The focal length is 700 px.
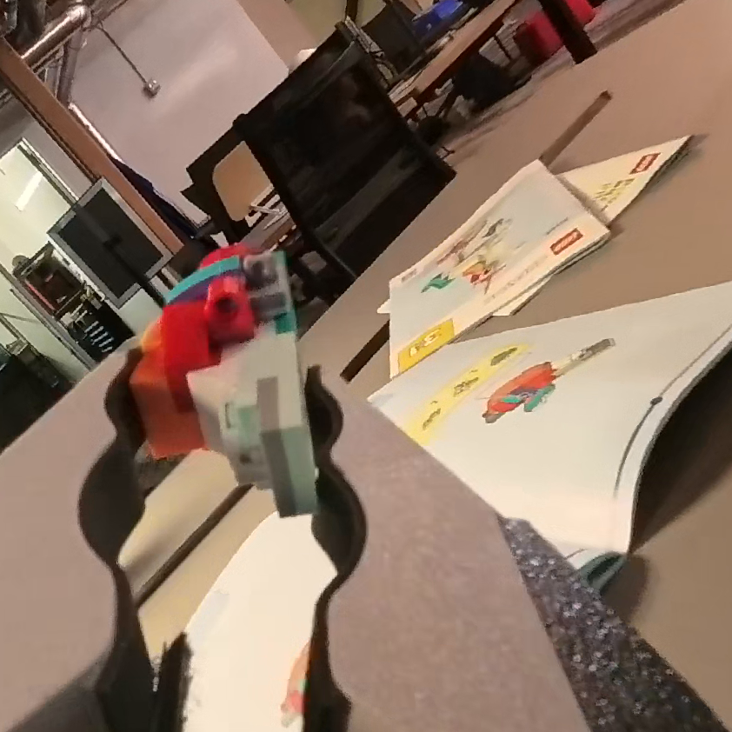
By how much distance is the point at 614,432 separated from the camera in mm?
225

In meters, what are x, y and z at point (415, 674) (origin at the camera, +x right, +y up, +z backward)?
(0.004, -0.032, -0.072)

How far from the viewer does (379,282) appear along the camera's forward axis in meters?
0.613

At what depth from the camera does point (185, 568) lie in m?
0.381

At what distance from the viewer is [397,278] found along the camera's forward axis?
1.842 ft

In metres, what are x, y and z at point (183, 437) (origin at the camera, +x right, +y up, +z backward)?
(-0.034, -0.014, -0.123)

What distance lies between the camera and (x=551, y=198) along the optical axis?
457mm

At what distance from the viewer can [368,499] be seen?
97 mm

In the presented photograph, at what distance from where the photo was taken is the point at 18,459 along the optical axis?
0.094 meters

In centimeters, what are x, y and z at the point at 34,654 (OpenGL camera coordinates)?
(-3.5, -3.0, -6.5)

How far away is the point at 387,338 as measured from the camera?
50.0 centimetres

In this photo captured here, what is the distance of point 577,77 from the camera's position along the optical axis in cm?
72.6
